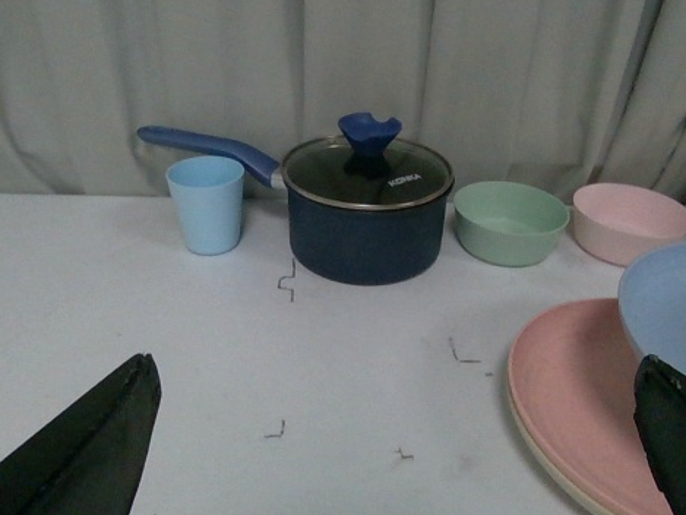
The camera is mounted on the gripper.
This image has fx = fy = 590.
(1) How far back from the lens is the spot at pixel (79, 163)?
Solution: About 66.3 cm
(2) what depth is the spot at pixel (448, 262) at
Solution: About 61.5 cm
(3) What's the range from the camera to the spot at pixel (585, 272)?
Solution: About 60.6 cm
(4) Check whether the distance from the camera to the spot at pixel (306, 242) is below 20 cm. Reply YES or NO.
Solution: NO
(5) In this picture, how far from the camera is the spot at pixel (658, 413)?
Solution: About 9.5 cm
(6) Which of the spot at pixel (179, 114) and the spot at pixel (364, 190) is at the greater distance from the camera?
Solution: The spot at pixel (179, 114)
(7) In the actual world, the spot at pixel (306, 242) is how far from the spot at pixel (658, 413)?
Solution: About 48.2 cm
